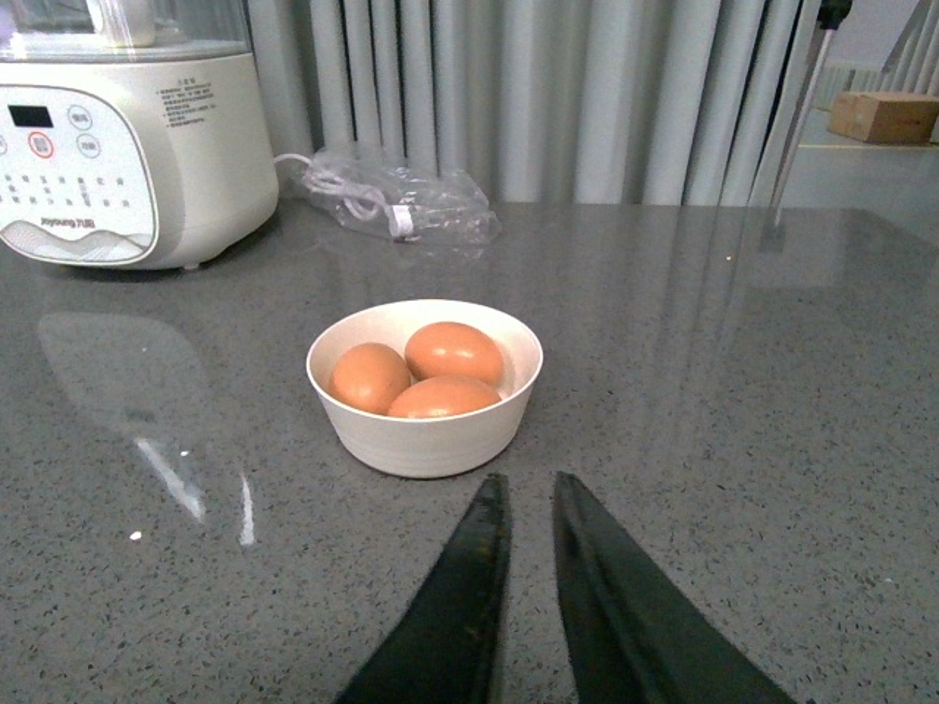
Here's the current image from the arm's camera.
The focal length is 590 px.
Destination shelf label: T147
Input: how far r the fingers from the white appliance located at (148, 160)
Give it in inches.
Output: 17.2 in
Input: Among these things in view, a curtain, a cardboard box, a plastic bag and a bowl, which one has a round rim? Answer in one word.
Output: Bowl
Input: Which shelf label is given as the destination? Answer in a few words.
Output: T147
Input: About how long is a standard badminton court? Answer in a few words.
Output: About 13.4 metres
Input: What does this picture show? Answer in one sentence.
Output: Three brown eggs sit in a white bowl on a dark speckled tabletop, with a white kitchen appliance and a clear plastic bag behind it and dark gripper fingers in front.
